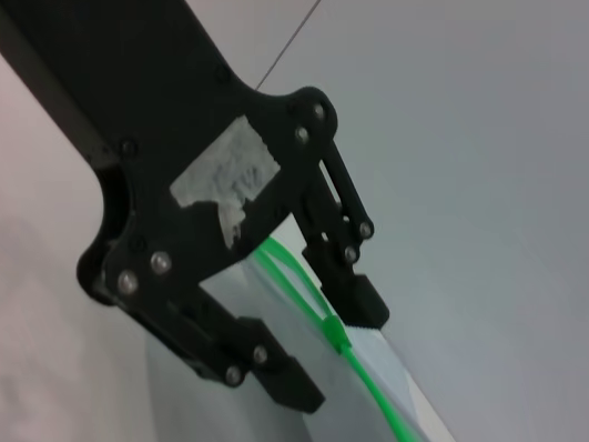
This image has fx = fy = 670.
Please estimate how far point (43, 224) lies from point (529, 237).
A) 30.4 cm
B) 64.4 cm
A
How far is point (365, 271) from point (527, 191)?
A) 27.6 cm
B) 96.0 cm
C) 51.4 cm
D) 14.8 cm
D
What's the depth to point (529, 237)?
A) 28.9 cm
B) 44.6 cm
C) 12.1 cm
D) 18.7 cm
B
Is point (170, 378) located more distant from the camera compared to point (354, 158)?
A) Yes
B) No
B
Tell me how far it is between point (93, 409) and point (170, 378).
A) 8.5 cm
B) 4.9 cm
B
